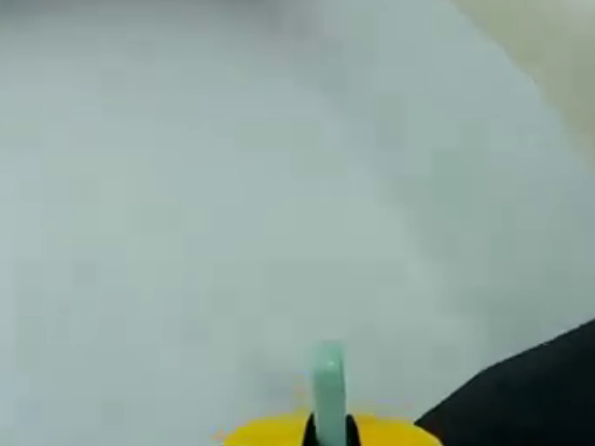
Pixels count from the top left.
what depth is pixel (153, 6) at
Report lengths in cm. Estimated at 108 cm.
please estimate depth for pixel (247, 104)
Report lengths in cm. I'd say 99 cm.
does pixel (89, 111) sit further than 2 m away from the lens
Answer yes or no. No
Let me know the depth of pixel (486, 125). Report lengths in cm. 70 cm from the camera.
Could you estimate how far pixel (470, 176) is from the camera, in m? Its depth is about 0.76 m.
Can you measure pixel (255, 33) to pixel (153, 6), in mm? roughly 402 mm
